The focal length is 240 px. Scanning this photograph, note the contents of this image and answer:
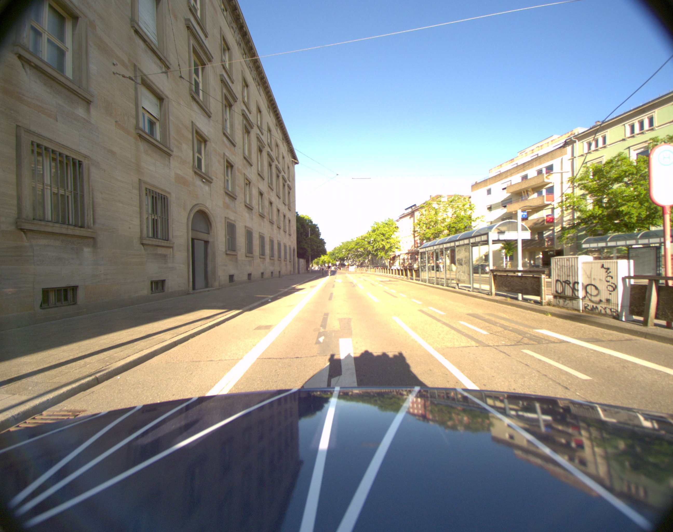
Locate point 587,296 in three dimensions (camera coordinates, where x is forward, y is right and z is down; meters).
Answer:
(5.90, 6.22, 0.70)

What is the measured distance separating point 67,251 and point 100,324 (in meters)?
2.18

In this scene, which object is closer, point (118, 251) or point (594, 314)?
point (594, 314)

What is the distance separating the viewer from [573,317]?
620cm

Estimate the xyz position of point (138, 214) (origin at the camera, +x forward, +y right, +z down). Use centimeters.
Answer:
(879, -744, -202)

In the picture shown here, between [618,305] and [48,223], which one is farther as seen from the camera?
[48,223]

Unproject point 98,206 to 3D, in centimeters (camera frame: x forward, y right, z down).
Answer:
(735, -746, -193)

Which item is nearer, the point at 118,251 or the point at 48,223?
the point at 48,223

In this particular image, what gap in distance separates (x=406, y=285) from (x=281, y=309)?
10.7 meters

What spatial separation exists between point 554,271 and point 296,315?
25.8 feet

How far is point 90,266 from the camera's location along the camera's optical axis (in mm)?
7101

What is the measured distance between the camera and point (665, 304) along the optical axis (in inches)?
177

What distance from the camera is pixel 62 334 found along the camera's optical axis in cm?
554

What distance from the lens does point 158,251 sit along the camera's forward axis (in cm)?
976

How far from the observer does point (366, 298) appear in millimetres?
11518

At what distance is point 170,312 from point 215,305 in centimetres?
174

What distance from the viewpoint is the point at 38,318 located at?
5821 millimetres

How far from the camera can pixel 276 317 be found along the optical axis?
7.99m

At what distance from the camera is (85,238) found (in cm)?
687

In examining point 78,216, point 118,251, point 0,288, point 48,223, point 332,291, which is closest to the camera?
point 0,288

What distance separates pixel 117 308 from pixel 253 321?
471 cm

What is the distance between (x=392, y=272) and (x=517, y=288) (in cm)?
1944

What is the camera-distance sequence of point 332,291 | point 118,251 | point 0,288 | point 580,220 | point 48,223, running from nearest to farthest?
point 0,288
point 48,223
point 118,251
point 332,291
point 580,220
